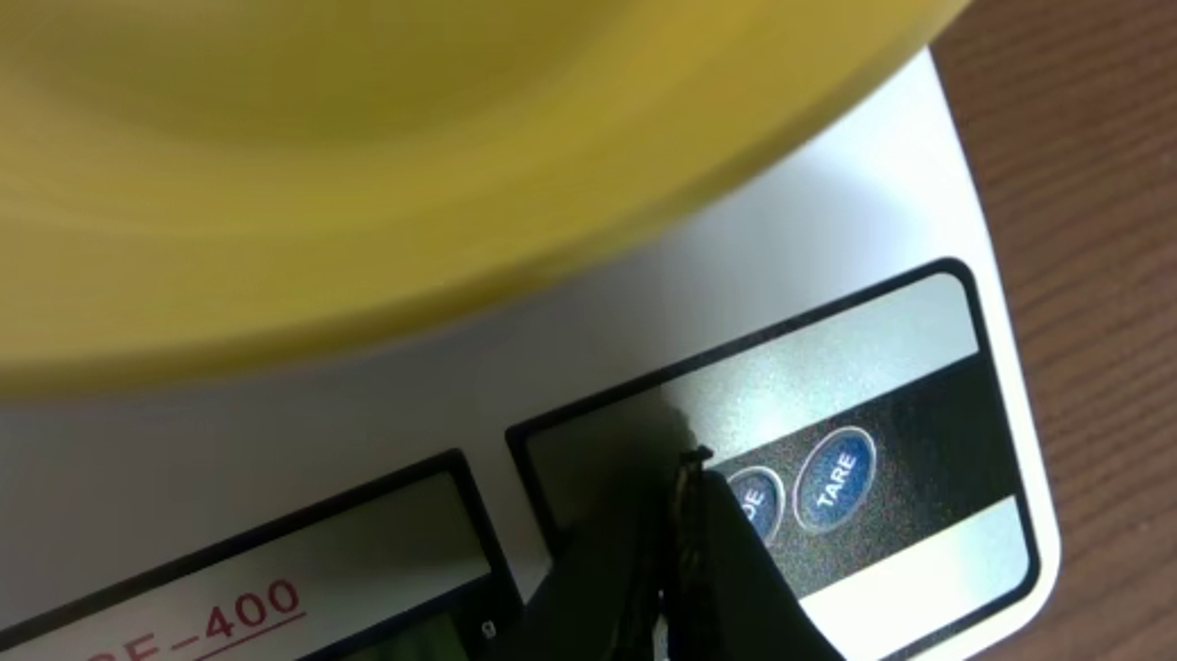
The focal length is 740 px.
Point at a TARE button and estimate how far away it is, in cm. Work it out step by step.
Pixel: (834, 483)
Edge pixels: (813, 530), (857, 428)
Apparent span = √((857 - 813)² + (530 - 428)²) = 111 px
Physical span ≈ 1.5 cm
Distance from the camera = focal length × physical span / apparent span = 740 × 1.5 / 111 = 10.0 cm
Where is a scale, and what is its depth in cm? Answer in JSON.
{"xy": [311, 514], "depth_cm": 8.5}
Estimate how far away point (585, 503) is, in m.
0.093
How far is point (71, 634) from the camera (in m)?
0.080
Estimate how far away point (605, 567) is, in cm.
6.8
